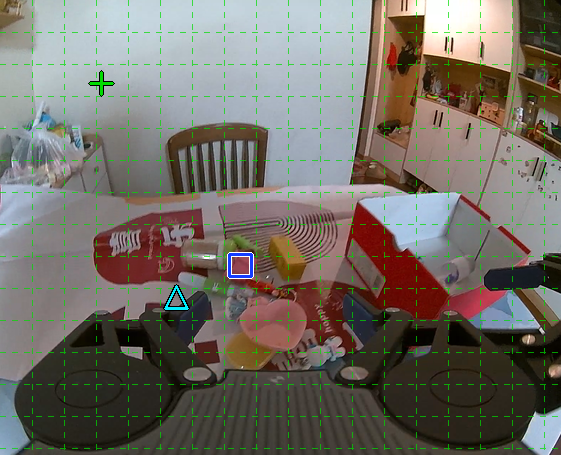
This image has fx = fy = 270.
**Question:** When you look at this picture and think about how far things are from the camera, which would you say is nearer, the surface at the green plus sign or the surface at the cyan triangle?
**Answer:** surface at the cyan triangle

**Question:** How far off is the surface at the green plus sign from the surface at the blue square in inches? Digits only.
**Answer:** 42.6

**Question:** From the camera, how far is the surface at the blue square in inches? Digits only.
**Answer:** 14.5

